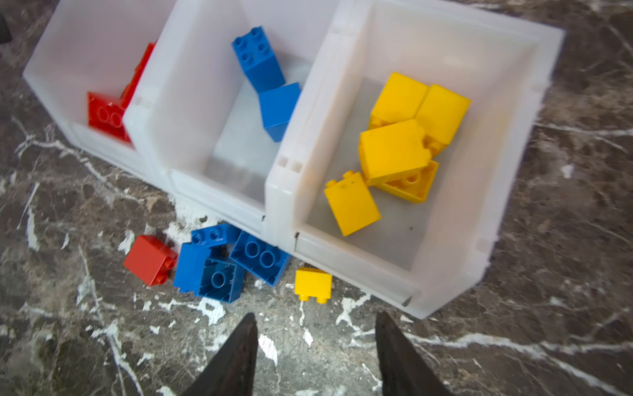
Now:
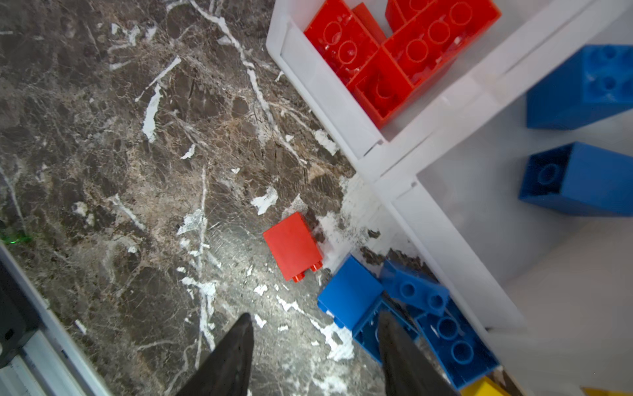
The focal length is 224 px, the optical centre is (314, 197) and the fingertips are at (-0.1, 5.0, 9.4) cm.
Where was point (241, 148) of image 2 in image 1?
[99, 216]
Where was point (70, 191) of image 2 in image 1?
out of view
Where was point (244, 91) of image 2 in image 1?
[87, 178]
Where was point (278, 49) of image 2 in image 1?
[77, 142]
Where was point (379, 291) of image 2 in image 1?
[209, 253]
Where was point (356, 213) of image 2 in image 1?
[187, 213]
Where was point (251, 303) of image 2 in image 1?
[145, 320]
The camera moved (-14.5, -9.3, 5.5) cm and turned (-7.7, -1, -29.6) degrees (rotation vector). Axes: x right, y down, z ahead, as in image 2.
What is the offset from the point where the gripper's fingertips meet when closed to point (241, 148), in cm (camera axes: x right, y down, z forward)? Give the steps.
Match in image 1: (99, 216)
Lens distortion: small
With the camera's turn undone = (99, 216) rotated by (7.7, 1, 29.6) degrees = (126, 78)
Parallax in x = 126 - 241 = -115 px
Pixels from centre = 126 - 314 = -188 px
Depth = (focal length * move right - pixels from centre * move ahead) / parallax = (224 * (-14.5) - (-188) * 5.5) / (-115) = (-3248 - (-1034)) / (-115) = -2214 / (-115) = 19.3 cm
Right of the camera ~ -6.3 cm
Down from the camera ~ -4.0 cm
Offset = (right, down, depth) - fingertips = (-6.3, -4.0, 19.3) - (-0.1, 5.0, 9.4) = (-6.2, -9.0, 9.9) cm
Between the fingers? no
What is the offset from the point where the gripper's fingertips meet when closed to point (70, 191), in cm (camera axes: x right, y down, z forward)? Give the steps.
Match in image 1: out of view, so can't triangulate
Estimated depth ~ 20.7 cm
Right of the camera ~ -22.7 cm
Down from the camera ~ -0.5 cm
Offset = (right, down, depth) - fingertips = (-22.7, -0.5, 20.7) - (-0.1, 5.0, 9.4) = (-22.6, -5.5, 11.3) cm
Between the fingers? no
